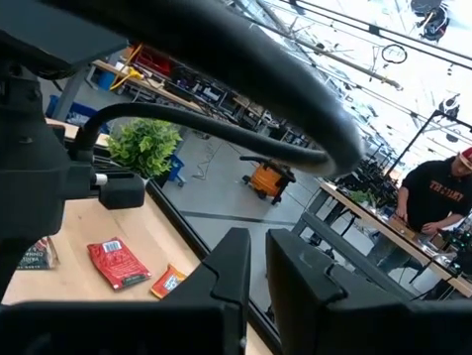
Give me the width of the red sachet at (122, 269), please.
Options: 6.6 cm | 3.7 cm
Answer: 6.6 cm
